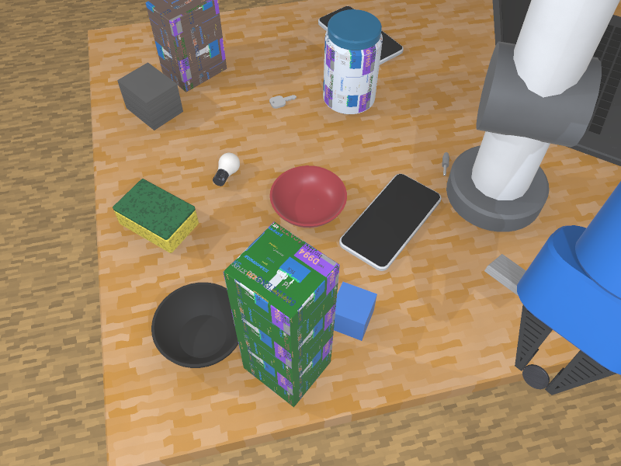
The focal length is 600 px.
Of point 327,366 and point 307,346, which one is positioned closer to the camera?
point 307,346

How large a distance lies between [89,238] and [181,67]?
2.729ft

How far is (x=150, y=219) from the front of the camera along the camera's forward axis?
0.731 meters

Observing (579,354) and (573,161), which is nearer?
(579,354)

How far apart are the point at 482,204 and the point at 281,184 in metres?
0.258

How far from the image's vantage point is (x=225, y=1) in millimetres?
2158

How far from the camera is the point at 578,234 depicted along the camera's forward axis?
0.374 m

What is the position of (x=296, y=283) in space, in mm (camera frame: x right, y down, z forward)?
(-12, 41, 484)

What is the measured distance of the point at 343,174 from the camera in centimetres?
82.2

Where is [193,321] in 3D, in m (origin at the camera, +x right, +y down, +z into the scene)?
(-0.135, 0.101, 0.687)

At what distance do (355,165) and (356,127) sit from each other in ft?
0.238

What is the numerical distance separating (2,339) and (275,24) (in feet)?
3.195

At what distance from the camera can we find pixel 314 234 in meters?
0.763

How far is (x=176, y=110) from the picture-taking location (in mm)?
877

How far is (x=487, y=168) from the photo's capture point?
72.8 centimetres

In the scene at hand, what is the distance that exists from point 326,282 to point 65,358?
42.49 inches

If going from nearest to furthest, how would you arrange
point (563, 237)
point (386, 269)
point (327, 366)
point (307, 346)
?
1. point (563, 237)
2. point (307, 346)
3. point (327, 366)
4. point (386, 269)

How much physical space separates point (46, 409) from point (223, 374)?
2.749 ft

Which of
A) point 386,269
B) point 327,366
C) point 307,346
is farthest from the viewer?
point 386,269

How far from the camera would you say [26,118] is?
5.943ft

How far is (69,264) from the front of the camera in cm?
151.5

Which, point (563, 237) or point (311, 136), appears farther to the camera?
point (311, 136)

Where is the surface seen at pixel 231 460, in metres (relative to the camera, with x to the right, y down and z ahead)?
(-0.164, 0.474, 1.245)
